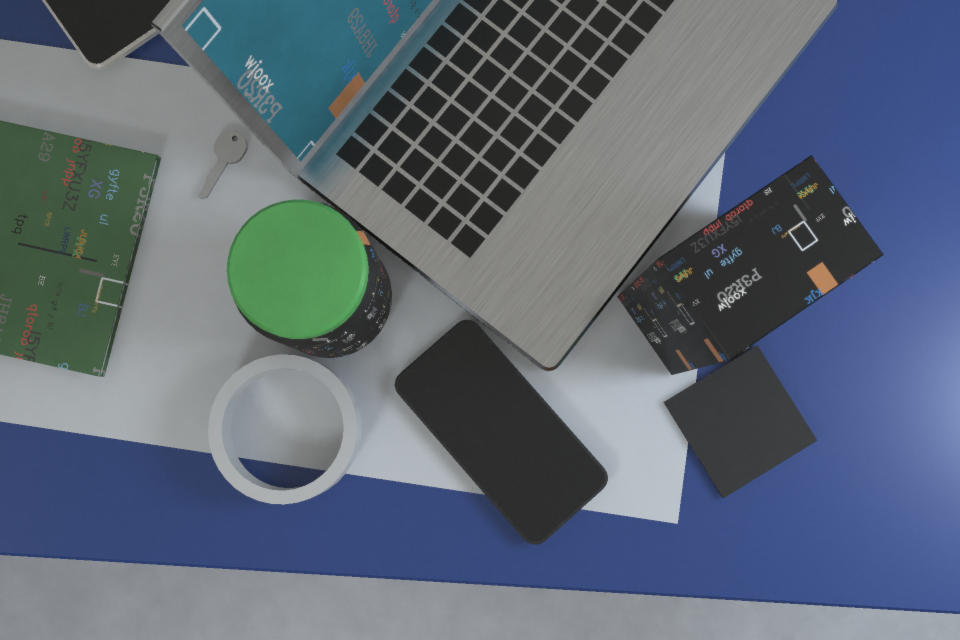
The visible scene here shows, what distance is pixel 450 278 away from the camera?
655 mm

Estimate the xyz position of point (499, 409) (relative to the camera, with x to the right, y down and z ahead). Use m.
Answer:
(0.012, 0.057, 0.650)

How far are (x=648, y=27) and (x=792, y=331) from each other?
22.1 cm

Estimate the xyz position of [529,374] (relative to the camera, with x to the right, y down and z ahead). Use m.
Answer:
(0.032, 0.035, 0.661)

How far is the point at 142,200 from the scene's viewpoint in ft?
2.176

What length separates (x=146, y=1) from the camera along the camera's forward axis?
26.69 inches

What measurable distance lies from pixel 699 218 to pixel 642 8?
144mm

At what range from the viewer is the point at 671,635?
4.261ft

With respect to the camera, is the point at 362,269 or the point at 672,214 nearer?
the point at 362,269

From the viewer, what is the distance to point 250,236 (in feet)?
1.772

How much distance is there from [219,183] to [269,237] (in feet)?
0.506

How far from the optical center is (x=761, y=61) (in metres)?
0.669

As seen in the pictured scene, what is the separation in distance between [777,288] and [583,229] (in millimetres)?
176

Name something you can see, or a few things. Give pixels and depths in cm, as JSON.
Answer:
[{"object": "jar", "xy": [309, 279], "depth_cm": 53.8}, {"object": "box", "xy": [749, 270], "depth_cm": 50.9}]

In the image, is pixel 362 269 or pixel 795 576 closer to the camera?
pixel 362 269

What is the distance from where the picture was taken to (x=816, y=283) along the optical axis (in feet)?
1.668

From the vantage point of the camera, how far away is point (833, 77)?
68.2cm
